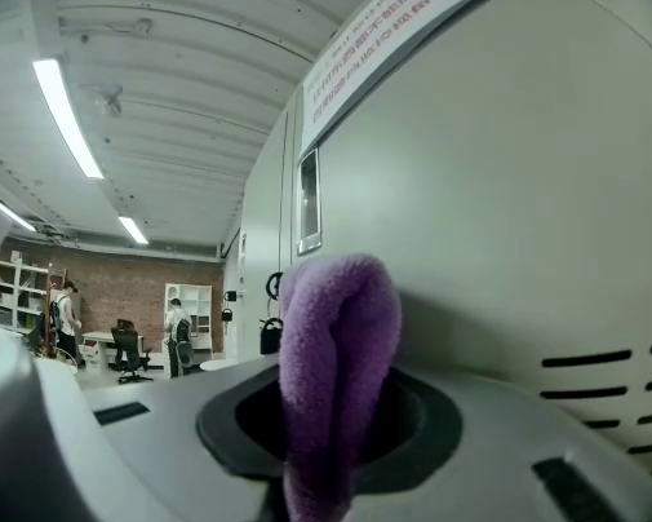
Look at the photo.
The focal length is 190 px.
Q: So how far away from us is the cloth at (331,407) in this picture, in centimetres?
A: Roughly 7.1 centimetres
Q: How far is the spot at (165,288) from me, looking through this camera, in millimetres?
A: Roughly 3531 millimetres
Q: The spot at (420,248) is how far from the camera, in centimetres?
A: Roughly 8.0 centimetres
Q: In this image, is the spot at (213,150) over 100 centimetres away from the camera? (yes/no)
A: Yes
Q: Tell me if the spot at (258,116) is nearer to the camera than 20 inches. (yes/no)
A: No
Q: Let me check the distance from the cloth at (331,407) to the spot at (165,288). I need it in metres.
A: Roughly 4.916 metres
